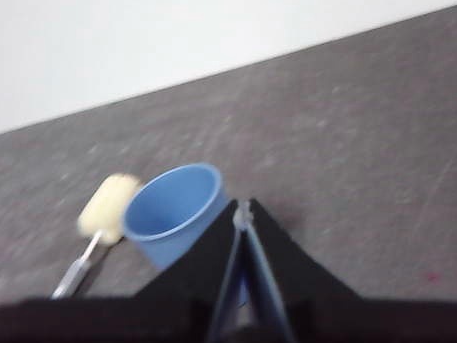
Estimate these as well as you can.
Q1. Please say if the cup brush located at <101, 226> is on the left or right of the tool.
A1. left

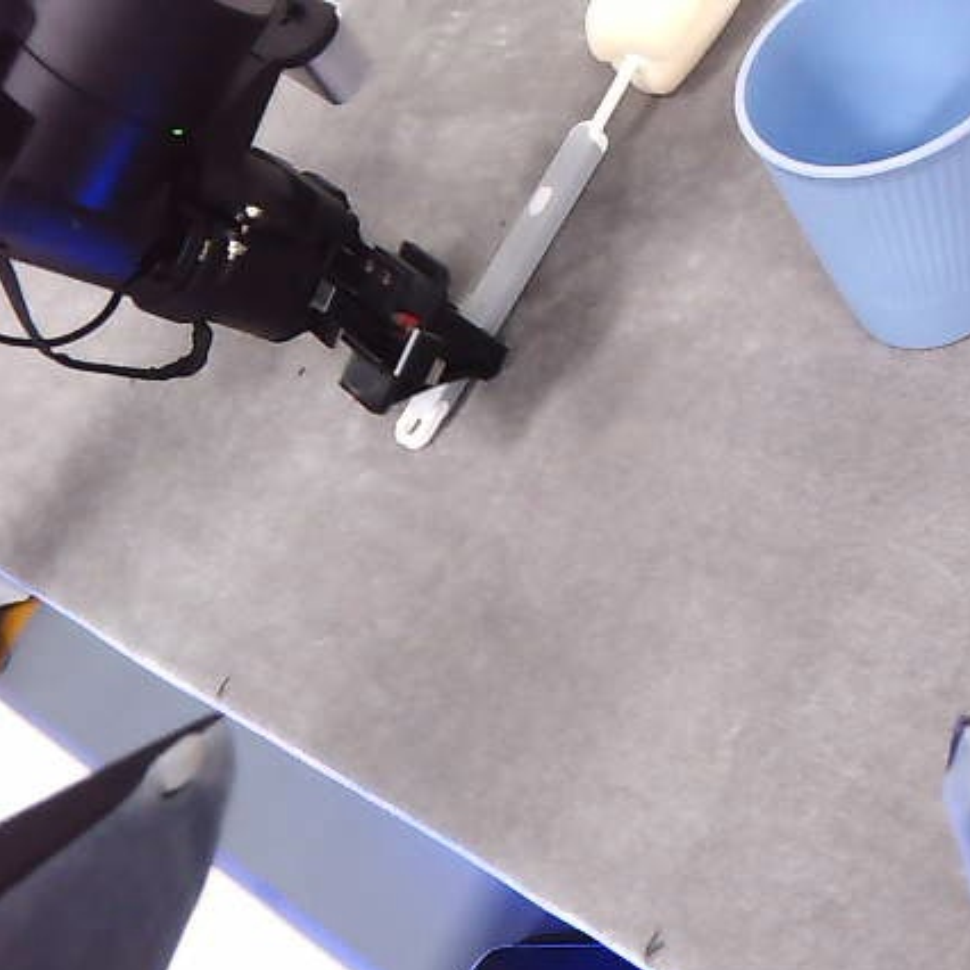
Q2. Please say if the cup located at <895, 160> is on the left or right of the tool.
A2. right

